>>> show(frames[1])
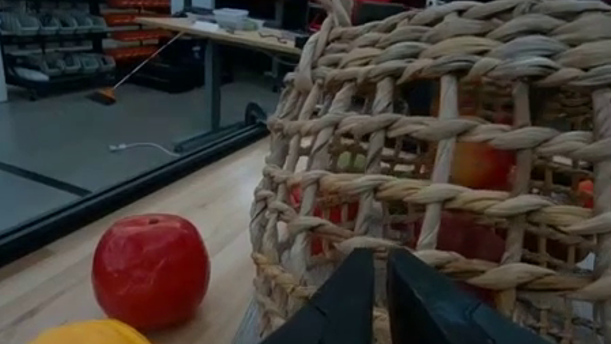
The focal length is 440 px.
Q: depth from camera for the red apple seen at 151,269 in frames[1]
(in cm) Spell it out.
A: Twenty-nine centimetres.
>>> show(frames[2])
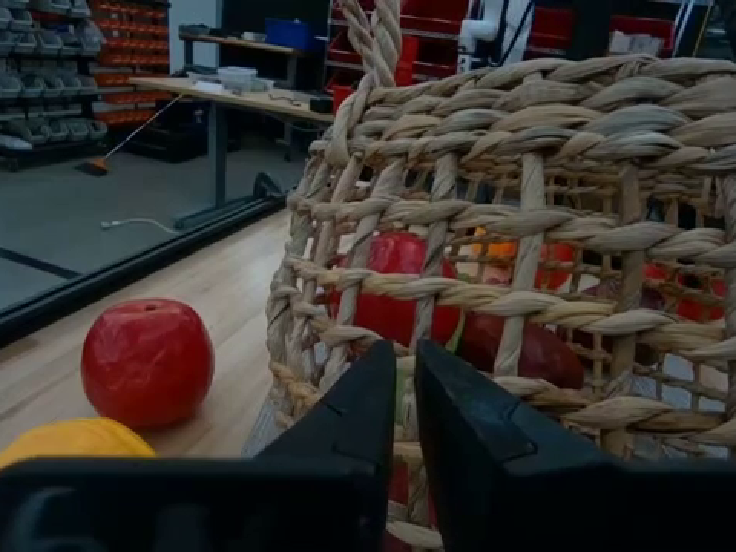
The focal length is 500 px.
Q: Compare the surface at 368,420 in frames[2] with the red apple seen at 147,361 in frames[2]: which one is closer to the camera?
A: The surface at 368,420 in frames[2].
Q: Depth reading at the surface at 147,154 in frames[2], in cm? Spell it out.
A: Three hundred eighty-six centimetres.
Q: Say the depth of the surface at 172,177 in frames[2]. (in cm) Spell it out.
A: Three hundred fifty-four centimetres.
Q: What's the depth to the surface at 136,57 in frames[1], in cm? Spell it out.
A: Three hundred ninety-six centimetres.
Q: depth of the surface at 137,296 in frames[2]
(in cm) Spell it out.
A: Forty-seven centimetres.
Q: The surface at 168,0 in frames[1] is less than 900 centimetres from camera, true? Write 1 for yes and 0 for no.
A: 1
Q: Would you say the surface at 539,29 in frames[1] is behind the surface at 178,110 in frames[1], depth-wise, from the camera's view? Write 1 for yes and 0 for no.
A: 0
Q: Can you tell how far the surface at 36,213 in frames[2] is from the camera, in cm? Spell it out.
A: Two hundred fifty-six centimetres.
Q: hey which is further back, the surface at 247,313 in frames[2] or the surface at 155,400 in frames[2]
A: The surface at 247,313 in frames[2].
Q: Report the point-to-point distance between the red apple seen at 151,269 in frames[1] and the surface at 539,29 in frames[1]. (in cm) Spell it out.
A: Twenty-five centimetres.
